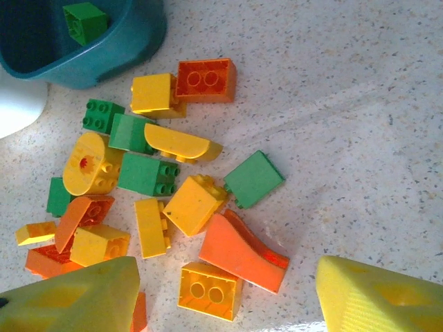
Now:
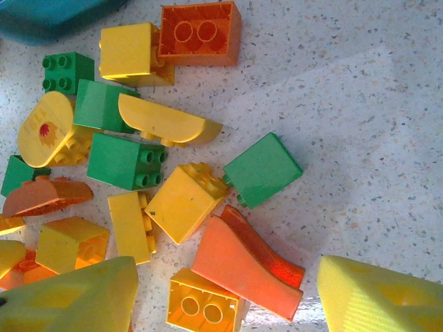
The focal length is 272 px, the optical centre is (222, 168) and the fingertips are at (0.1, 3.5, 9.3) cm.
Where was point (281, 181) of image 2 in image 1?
[268, 186]
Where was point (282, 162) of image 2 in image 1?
[268, 173]
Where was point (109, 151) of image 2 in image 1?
[136, 167]
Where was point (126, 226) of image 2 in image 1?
[147, 224]
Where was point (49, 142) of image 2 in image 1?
[89, 171]
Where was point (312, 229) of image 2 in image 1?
[294, 226]
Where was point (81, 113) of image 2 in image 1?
[115, 138]
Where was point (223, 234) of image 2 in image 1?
[224, 227]
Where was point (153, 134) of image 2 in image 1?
[170, 153]
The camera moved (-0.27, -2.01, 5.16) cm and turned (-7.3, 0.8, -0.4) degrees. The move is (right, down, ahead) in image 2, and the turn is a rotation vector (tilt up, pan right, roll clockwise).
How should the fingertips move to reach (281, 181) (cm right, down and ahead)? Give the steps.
In image 1: (268, 186)
Lens distortion: small
With the camera's turn undone = (268, 186) rotated by (7.3, -0.8, 0.4) degrees = (264, 152)
Parallax in y = 152 − 181 = -29 px
Pixels from centre = 152 − 168 = -16 px
Depth = (focal length × move down − pixels from centre × move ahead) ÷ parallax = (272 × (-2.01) − (-16) × 5.16) ÷ (-29) = (-546.72 − (-82.56)) ÷ (-29) = -464.16 ÷ (-29) = 16.0 cm
Right of the camera = (x − centre x) × depth ÷ focal length = (281 − 222) × 16.0 ÷ 272 = 3.5 cm
Down from the camera = (y − centre y) × depth ÷ focal length = (181 − 168) × 16.0 ÷ 272 = 0.8 cm
From the fingertips = (right, down, depth) − fingertips = (3.5, 0.8, 16.0) − (0.1, 3.5, 9.3) = (3.4, -2.7, 6.7) cm
Between the fingers? no
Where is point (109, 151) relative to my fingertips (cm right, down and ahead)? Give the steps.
In image 1: (136, 167)
Lens distortion: small
With the camera's turn undone = (136, 167) rotated by (7.3, -0.8, 0.4) degrees = (131, 131)
Parallax in x = 131 − 109 = 22 px
Pixels from centre = 131 − 222 = -91 px
Depth = (focal length × move right − pixels from centre × move ahead) ÷ parallax = (272 × (-0.27) − (-91) × 5.16) ÷ 22 = (-73.44 − (-469.56)) ÷ 22 = 396.12 ÷ 22 = 18.0 cm
Right of the camera = (x − centre x) × depth ÷ focal length = (109 − 222) × 18.0 ÷ 272 = -7.5 cm
Down from the camera = (y − centre y) × depth ÷ focal length = (151 − 168) × 18.0 ÷ 272 = -1.1 cm
From the fingertips = (right, down, depth) − fingertips = (-7.5, -1.1, 18.0) − (0.1, 3.5, 9.3) = (-7.6, -4.6, 8.7) cm
Between the fingers? no
